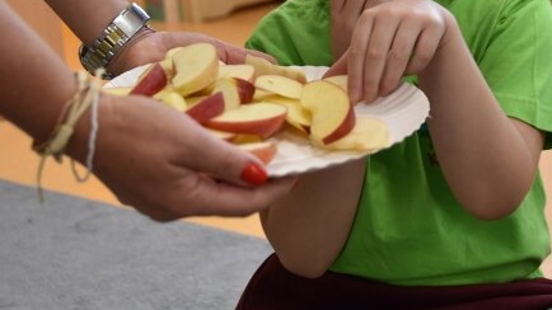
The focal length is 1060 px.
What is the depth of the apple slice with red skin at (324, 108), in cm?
81.1
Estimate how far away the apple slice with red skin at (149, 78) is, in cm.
88.1
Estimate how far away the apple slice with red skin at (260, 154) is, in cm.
77.4
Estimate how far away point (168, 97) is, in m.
0.829
